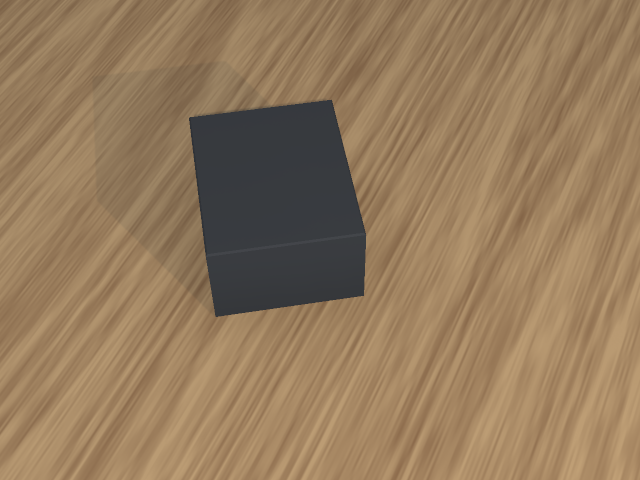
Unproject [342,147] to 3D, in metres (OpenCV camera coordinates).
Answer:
(0.010, -0.043, 0.466)

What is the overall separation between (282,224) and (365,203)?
0.080m

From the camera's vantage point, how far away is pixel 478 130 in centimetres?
53.7

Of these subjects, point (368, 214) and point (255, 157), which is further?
point (368, 214)

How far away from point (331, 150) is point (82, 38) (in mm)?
205

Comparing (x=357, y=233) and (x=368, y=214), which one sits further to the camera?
(x=368, y=214)

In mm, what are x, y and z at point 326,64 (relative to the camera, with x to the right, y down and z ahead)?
(4, -100, 572)

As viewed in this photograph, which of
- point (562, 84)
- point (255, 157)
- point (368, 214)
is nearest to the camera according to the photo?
point (255, 157)

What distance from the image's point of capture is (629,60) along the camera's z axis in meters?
0.571

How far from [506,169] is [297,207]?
0.132 meters

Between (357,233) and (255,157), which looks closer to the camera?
(357,233)

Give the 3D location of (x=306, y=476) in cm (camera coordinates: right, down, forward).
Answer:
(-0.6, 9.7, 41.2)

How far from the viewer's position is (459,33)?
58.8 cm

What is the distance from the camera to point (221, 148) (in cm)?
46.7

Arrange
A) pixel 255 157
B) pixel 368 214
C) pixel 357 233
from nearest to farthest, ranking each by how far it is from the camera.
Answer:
pixel 357 233 → pixel 255 157 → pixel 368 214

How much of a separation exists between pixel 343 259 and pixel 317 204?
0.088ft

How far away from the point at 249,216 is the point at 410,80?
167 mm

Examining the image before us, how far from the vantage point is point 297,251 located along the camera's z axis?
435 millimetres

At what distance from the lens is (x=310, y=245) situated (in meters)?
0.433

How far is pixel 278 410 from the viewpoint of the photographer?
43.2 cm

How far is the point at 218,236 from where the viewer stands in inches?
17.06

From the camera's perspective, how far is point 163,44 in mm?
585

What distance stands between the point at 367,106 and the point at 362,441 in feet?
0.666
